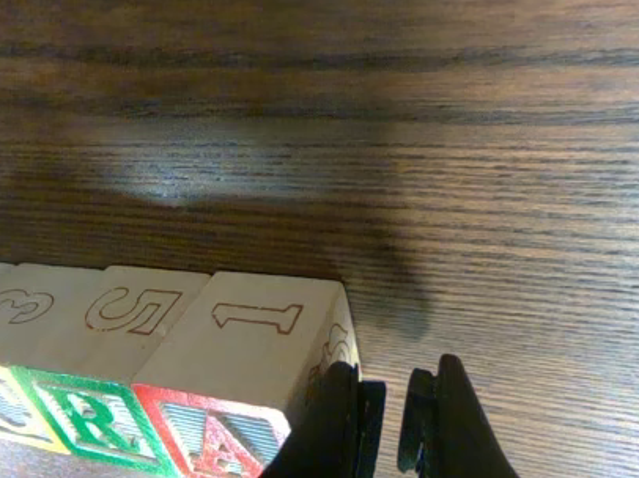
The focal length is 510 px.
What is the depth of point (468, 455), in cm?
6.2
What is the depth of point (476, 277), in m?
0.093
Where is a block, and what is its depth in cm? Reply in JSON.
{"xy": [225, 382], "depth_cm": 8.6}
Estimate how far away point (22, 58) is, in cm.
9.5
